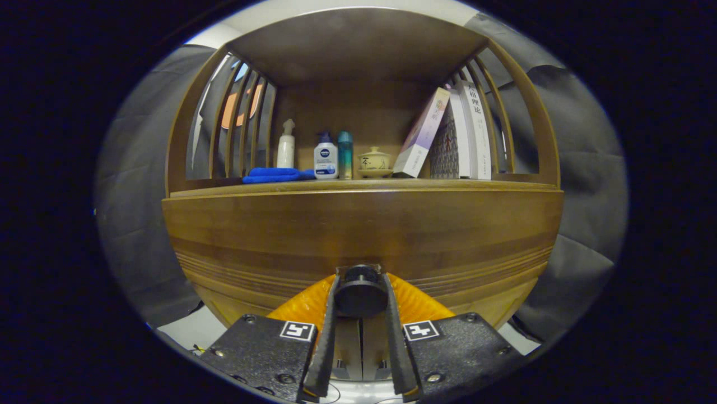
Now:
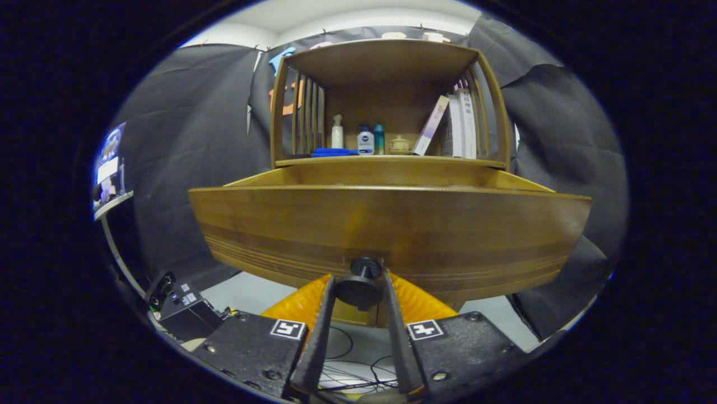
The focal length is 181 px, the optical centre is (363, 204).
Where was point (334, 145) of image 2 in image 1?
[280, 163]
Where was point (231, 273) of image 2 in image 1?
[188, 310]
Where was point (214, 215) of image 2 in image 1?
moved
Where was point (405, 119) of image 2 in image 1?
[382, 126]
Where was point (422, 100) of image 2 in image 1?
[406, 100]
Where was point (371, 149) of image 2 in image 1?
[333, 169]
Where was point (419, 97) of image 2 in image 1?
[401, 97]
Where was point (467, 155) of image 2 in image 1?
[479, 173]
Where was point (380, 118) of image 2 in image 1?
[347, 124]
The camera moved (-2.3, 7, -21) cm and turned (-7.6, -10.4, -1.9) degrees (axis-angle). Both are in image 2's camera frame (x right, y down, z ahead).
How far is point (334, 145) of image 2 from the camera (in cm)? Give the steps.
Match in image 1: (280, 163)
Lens distortion: too large to triangulate
Depth ≈ 64.8 cm
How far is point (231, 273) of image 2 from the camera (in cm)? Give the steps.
Match in image 1: (188, 310)
Lens distortion: too large to triangulate
Depth ≈ 87.6 cm
